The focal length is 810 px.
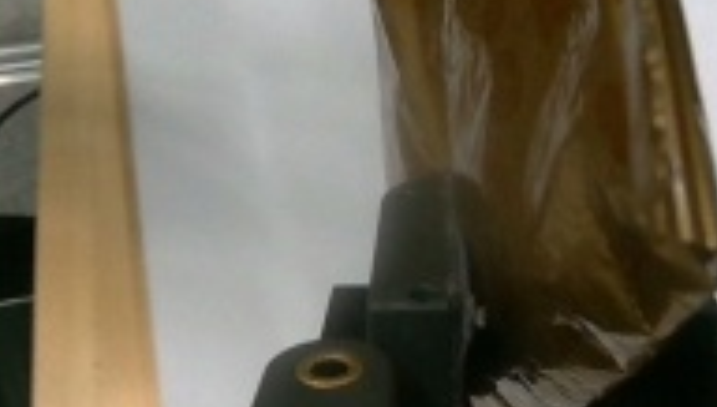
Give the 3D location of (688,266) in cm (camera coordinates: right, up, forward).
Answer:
(2.4, -0.5, 5.8)

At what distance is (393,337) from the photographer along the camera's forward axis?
0.256ft

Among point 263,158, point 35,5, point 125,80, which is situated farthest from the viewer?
point 35,5

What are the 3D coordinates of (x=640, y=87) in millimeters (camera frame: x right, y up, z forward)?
(21, 9, 59)

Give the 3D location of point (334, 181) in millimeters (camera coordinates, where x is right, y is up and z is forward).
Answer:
(-11, 11, 396)

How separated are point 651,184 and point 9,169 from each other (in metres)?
1.310

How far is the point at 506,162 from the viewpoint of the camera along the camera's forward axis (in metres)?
0.080

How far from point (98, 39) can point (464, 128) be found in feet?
1.465

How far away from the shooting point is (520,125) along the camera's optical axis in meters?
0.077

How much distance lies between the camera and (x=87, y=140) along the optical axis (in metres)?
0.446

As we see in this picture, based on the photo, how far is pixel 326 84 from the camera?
0.438 metres

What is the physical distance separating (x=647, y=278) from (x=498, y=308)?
2.4cm

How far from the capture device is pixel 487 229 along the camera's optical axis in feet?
0.278

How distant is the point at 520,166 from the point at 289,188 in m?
0.321

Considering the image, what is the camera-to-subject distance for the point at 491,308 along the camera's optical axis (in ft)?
0.281

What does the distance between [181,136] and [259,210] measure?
0.066 metres

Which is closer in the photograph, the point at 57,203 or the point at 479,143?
the point at 479,143

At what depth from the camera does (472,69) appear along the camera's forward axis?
0.281 feet

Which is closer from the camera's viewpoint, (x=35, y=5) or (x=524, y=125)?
(x=524, y=125)

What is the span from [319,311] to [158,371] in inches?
2.74

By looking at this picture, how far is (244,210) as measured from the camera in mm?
388

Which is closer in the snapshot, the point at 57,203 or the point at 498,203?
the point at 498,203

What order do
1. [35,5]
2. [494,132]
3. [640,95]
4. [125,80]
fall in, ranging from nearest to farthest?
[640,95]
[494,132]
[125,80]
[35,5]
